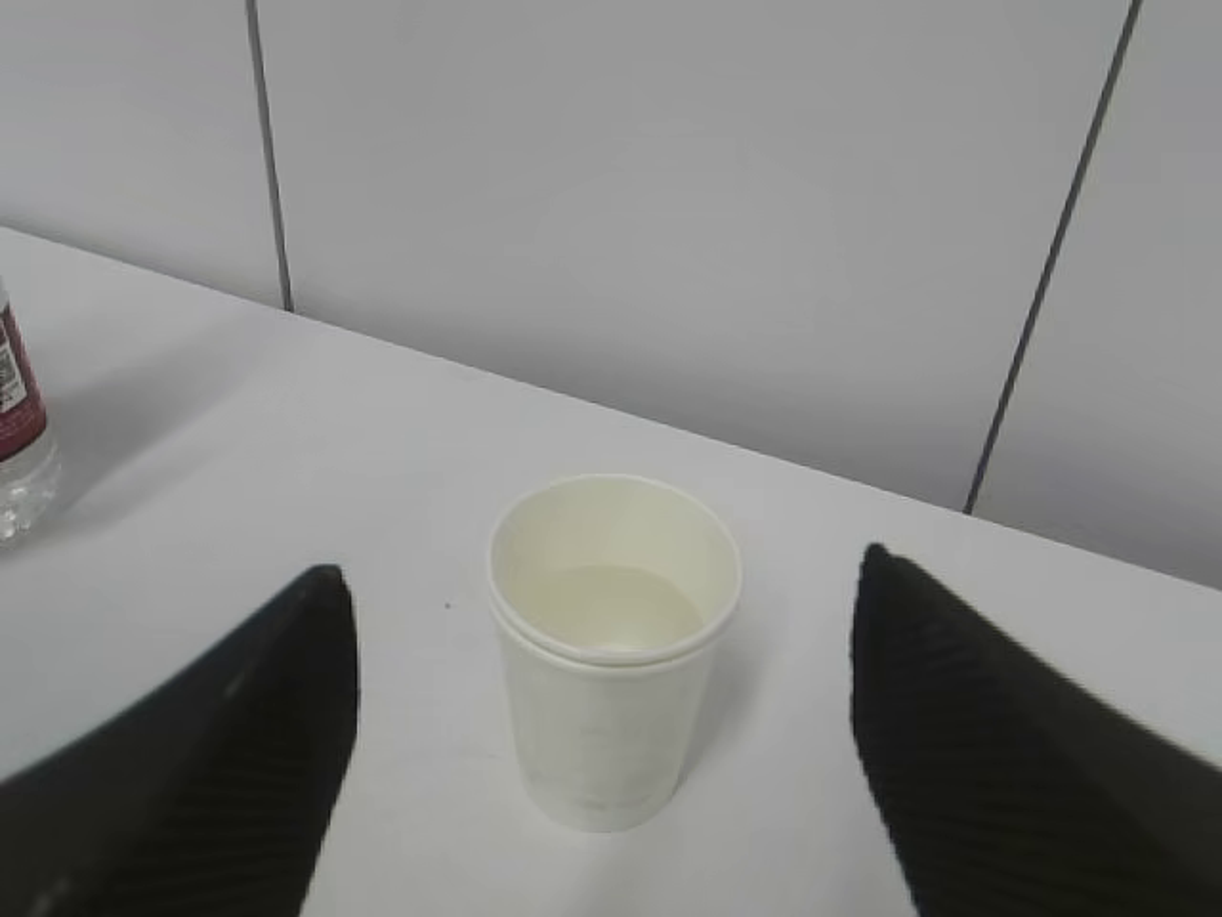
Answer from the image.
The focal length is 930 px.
Suppose wrapping paper unrolled sideways across the frame reached the bottle at (27, 440) first and the cup at (613, 568) second. Which edge, left or right, did it start at?

left

If I put my fingers on the right side of the cup at (613, 568), from the camera's view, are they between the cup at (613, 568) and the bottle at (27, 440)?

no

